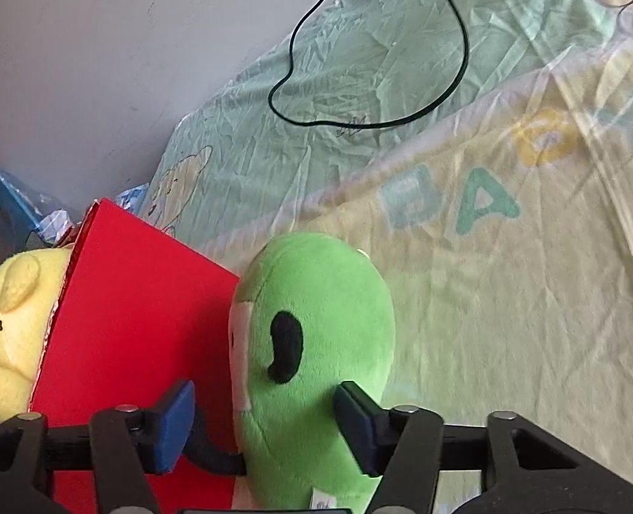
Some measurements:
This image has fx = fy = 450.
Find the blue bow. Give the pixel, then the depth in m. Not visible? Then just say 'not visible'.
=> not visible
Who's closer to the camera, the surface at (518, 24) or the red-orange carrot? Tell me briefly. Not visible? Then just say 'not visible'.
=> not visible
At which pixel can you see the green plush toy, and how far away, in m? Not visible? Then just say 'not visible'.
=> (313, 322), 0.145 meters
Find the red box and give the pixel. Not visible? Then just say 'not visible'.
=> (139, 322)
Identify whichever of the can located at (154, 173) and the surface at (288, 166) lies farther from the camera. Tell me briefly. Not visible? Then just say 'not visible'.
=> not visible
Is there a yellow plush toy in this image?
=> Yes
